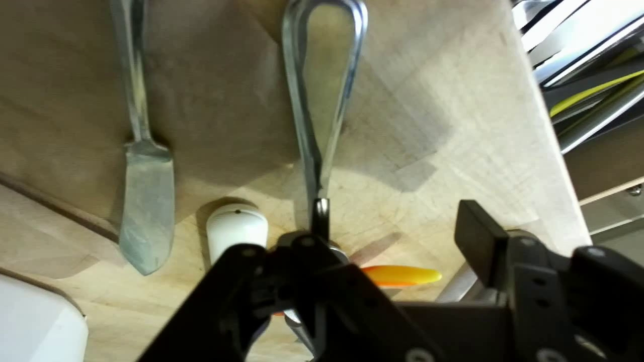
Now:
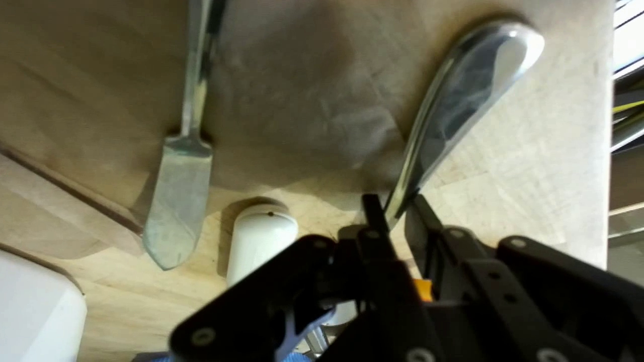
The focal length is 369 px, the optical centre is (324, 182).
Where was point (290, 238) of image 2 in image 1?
[260, 236]
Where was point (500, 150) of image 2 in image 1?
[441, 127]
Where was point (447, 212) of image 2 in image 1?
[411, 197]
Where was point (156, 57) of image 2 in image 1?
[99, 67]
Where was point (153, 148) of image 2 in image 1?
[116, 156]
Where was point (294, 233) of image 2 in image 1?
[264, 230]
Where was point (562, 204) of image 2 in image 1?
[521, 179]
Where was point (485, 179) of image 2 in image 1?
[437, 159]
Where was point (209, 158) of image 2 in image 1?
[170, 161]
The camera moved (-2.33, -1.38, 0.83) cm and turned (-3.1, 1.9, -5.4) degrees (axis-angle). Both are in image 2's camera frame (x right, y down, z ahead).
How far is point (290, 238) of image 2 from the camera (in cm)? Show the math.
Match in image 1: (260, 236)
Lens distortion: small
Without the rotation = (260, 236) rotated by (3.1, -1.9, 5.4) degrees = (244, 209)
Disparity in x = 244 − 290 = -46 px
Pixels from centre = 244 − 324 = -80 px
Depth = (focal length × move right − pixels from centre × move ahead) / disparity = (369 × (-2.33) − (-80) × 0.83) / (-46) = (-859.77 − (-66.4)) / (-46) = -793.37 / (-46) = 17.2 cm
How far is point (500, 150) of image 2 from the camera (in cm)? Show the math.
Match in image 1: (441, 127)
Lens distortion: small
Without the rotation = (441, 127) rotated by (3.1, -1.9, 5.4) degrees = (434, 118)
Disparity in x = 434 − 500 = -66 px
Pixels from centre = 434 − 324 = 110 px
Depth = (focal length × move right − pixels from centre × move ahead) / disparity = (369 × (-2.33) − 110 × 0.83) / (-66) = (-859.77 − 91.3) / (-66) = -951.07 / (-66) = 14.4 cm
